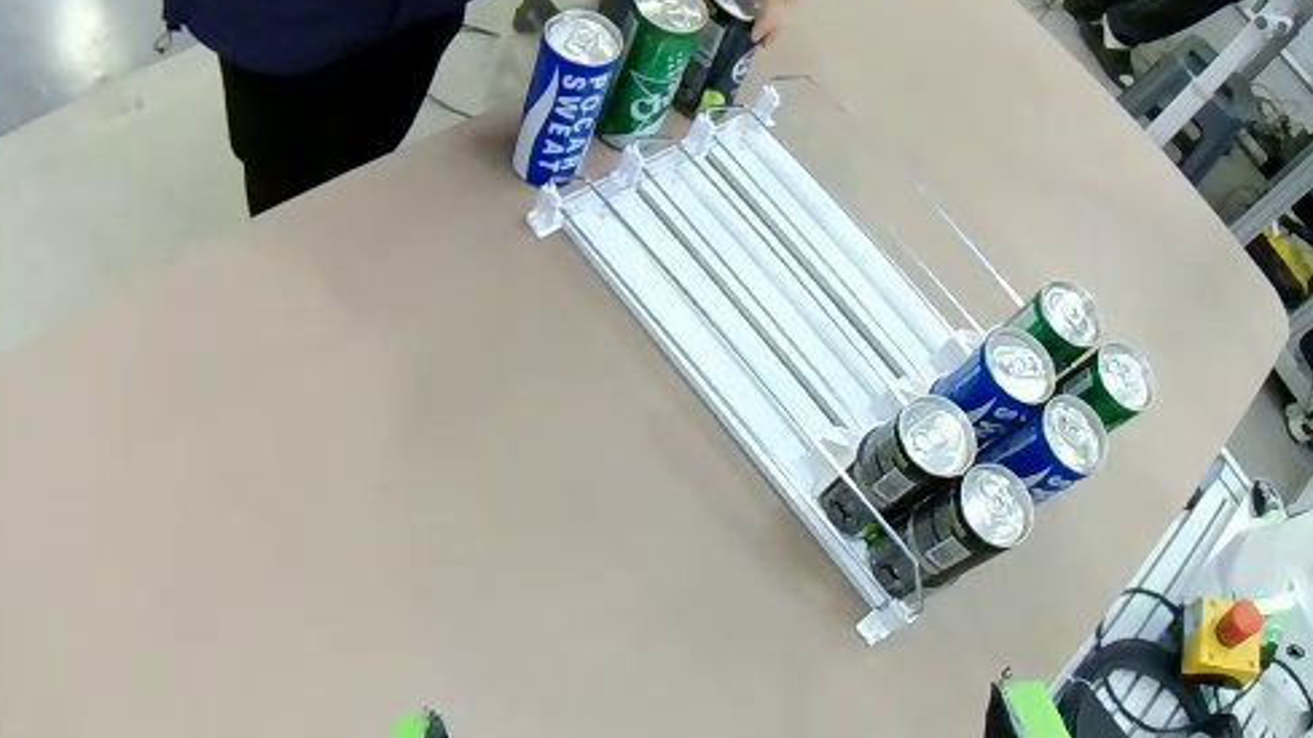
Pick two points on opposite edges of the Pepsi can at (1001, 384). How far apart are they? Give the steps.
Real span ≈ 5.1 cm
Edge pixels: (972, 353), (1029, 414)
Span in the image = √((1029 - 972)² + (414 - 353)²) = 83 px
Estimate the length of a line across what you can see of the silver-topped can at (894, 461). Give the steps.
Real span ≈ 4.8 cm
Edge pixels: (875, 429), (916, 498)
Span in the image = √((916 - 875)² + (498 - 429)²) = 80 px
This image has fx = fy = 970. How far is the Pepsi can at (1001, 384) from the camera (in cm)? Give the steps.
Depth = focal length × real span / span in the image = 970 × 5.1 / 83 = 59.6 cm
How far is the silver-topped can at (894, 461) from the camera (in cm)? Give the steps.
Depth = focal length × real span / span in the image = 970 × 4.8 / 80 = 58.2 cm
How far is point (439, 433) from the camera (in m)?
0.597
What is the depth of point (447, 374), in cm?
61.3
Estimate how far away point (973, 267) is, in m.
0.786
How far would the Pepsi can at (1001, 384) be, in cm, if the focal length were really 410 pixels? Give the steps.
Depth = focal length × real span / span in the image = 410 × 5.1 / 83 = 25.2 cm
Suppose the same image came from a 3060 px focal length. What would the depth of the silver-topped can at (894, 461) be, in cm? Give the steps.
Depth = focal length × real span / span in the image = 3060 × 4.8 / 80 = 183.6 cm
